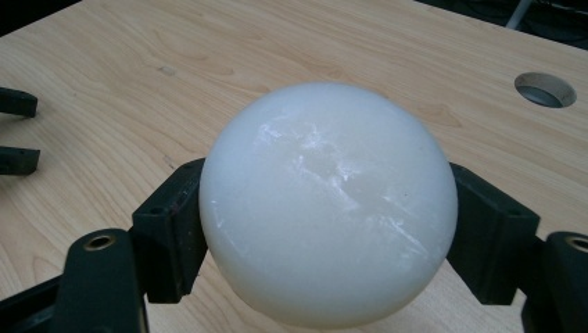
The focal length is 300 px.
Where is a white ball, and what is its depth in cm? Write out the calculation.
Location: (327, 201)
Opposite edges: (200, 205), (456, 205)
Size in pixels = 456 - 200 = 256 px
Real size ≈ 6.2 cm
Distance = focal length · real size / size in pixels = 300 · 6.2 / 256 = 7.3 cm
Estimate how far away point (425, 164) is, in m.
0.07
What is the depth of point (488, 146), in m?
0.24
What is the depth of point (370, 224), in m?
0.07
